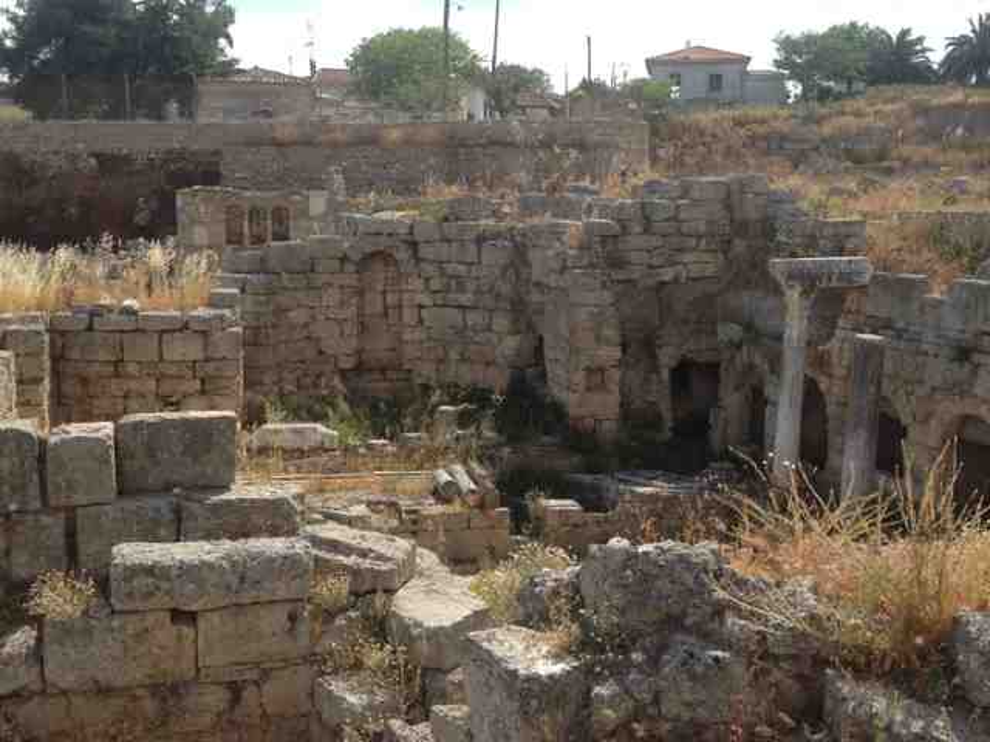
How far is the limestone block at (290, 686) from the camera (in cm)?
589.5
